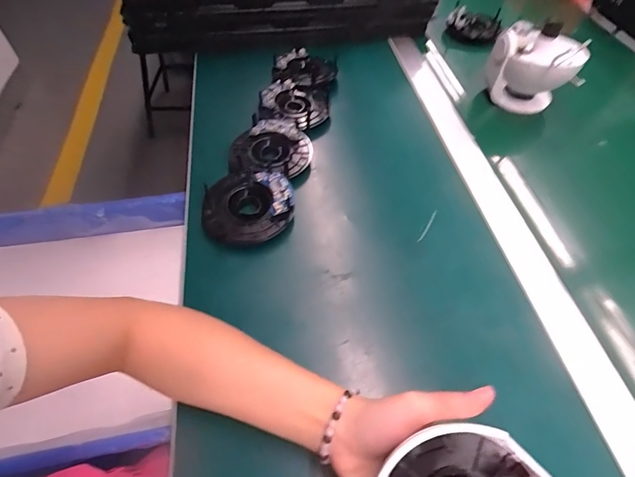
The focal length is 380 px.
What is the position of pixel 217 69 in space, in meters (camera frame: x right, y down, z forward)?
(-0.187, -0.314, 0.698)

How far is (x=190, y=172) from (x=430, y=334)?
35.4cm

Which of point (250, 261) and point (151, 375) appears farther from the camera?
point (250, 261)

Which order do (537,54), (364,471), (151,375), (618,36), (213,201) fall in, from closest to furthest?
(364,471)
(151,375)
(213,201)
(537,54)
(618,36)

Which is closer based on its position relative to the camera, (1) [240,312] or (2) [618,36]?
(1) [240,312]

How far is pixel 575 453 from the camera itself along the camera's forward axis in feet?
1.073

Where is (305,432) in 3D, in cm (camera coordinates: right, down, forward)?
(-0.9, 13.7, 26.6)

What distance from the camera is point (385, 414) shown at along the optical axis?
0.244 m

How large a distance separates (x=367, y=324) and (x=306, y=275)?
0.081 meters

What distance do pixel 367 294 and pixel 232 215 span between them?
17.5cm

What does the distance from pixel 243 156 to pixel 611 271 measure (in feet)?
3.399

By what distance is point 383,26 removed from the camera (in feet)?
2.175

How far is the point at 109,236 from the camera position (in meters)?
0.734

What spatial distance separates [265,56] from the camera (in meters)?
0.687

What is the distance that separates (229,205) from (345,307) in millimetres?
173

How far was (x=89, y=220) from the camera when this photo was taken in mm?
669

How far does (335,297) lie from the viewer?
0.388 meters

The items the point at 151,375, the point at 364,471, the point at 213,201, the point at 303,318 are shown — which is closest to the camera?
the point at 364,471

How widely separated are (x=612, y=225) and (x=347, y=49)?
825 millimetres

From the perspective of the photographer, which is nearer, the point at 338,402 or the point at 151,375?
the point at 338,402

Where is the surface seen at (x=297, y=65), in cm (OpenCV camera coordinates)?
(-3.1, -27.6, 60.0)

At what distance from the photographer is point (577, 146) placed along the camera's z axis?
34.43 inches

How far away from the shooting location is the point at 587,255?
39.92 inches
